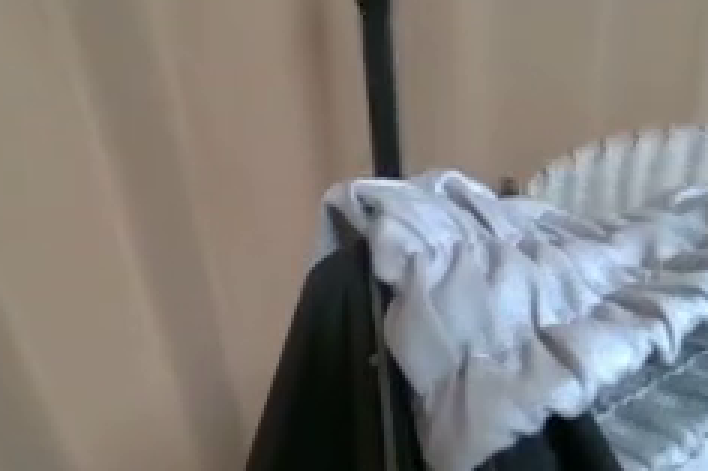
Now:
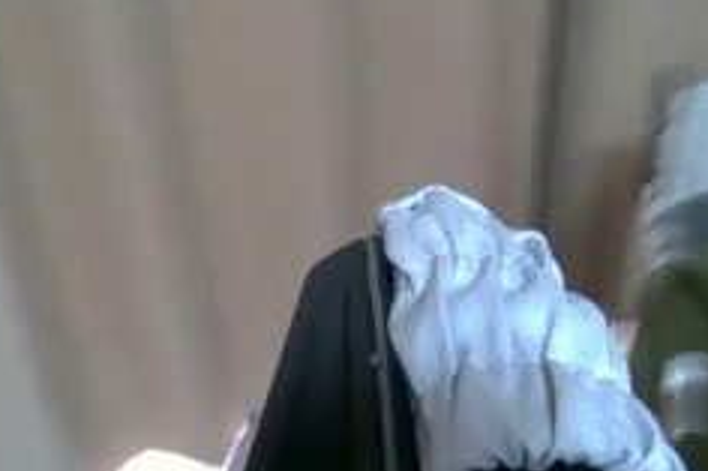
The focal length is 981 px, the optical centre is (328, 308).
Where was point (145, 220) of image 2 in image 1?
out of view
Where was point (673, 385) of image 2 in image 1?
out of view
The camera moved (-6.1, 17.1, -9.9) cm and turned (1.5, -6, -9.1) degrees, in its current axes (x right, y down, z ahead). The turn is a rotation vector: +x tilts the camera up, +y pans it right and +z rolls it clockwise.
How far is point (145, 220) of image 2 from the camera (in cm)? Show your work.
Match in image 1: out of view, so can't triangulate
Estimated depth ≈ 94.0 cm
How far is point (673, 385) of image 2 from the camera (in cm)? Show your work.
Match in image 1: out of view, so can't triangulate
Estimated depth ≈ 71.4 cm
